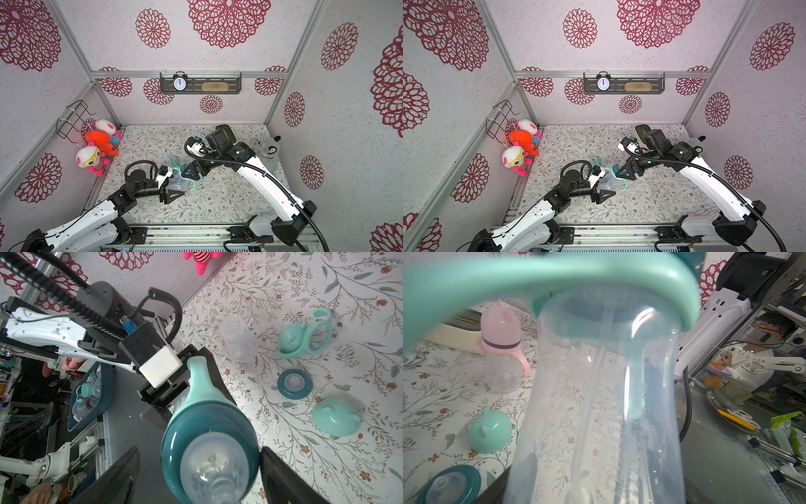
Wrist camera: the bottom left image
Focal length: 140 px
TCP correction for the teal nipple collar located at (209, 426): Right: 0 centimeters, then up: 3 centimeters
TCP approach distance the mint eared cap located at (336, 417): 13 centimeters
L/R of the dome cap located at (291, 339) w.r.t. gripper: Right
